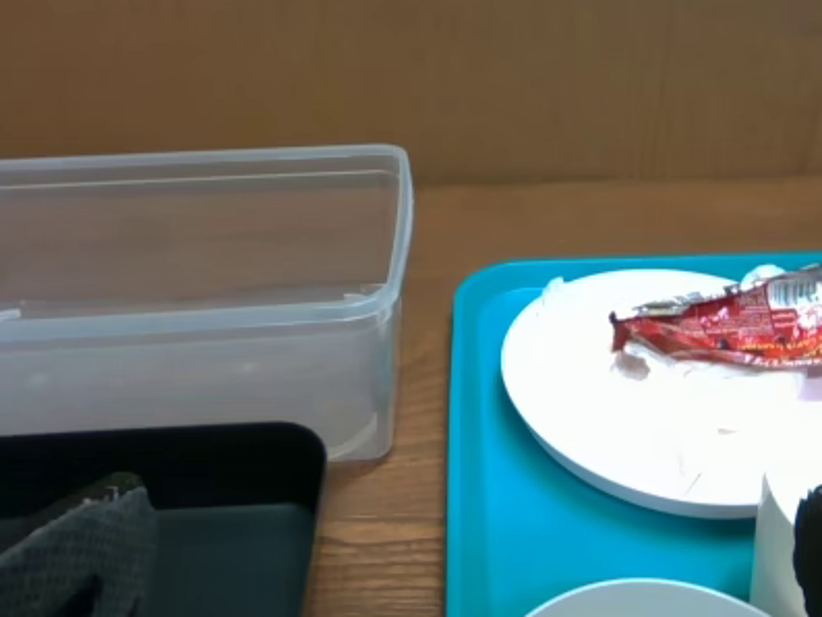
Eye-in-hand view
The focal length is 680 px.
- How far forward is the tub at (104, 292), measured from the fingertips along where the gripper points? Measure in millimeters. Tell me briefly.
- Something like 318 mm.
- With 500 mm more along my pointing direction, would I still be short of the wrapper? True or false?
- false
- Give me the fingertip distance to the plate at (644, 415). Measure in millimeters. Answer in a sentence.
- It measures 265 mm.
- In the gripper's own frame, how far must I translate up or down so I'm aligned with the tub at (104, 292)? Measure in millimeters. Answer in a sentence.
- In the gripper's own frame, the vertical correction needed to align with the tub at (104, 292) is 133 mm down.
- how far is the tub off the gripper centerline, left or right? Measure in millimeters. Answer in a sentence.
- I'd say 246 mm left.
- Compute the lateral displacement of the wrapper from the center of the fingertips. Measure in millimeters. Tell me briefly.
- Around 134 mm right.
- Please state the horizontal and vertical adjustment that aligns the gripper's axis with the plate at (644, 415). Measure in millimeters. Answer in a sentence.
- Move the gripper 85 mm right and 143 mm down.
